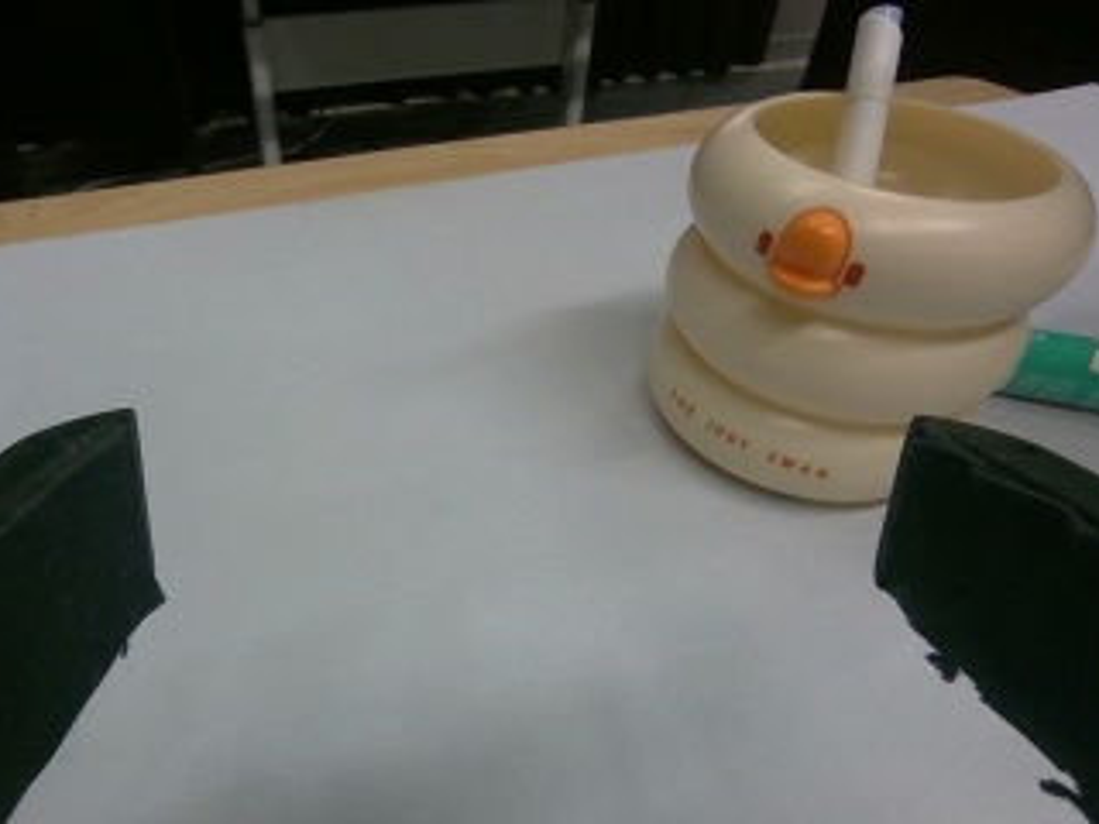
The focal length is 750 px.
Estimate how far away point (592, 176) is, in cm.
41.8
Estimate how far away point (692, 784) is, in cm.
17.0
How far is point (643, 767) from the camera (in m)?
0.172
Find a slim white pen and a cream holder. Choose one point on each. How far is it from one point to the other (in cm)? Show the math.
Slim white pen: pixel (860, 125), depth: about 21.7 cm
Cream holder: pixel (853, 290), depth: about 18.2 cm
Offset across the image: about 5.9 cm
Depth offset = 21.7 - 18.2 = 3.5 cm
Distance = sqrt(offset across the image^2 + depth offset^2) = sqrt(5.9^2 + 3.5^2) = 6.9 cm
